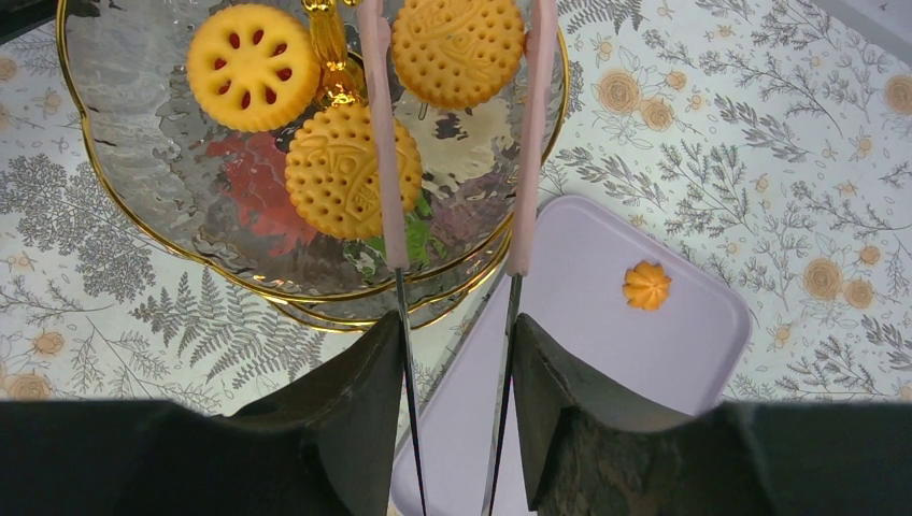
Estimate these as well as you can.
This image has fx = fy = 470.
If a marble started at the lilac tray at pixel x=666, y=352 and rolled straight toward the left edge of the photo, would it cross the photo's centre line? yes
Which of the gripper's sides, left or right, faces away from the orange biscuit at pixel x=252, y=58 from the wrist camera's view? right
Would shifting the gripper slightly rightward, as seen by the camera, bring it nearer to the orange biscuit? no
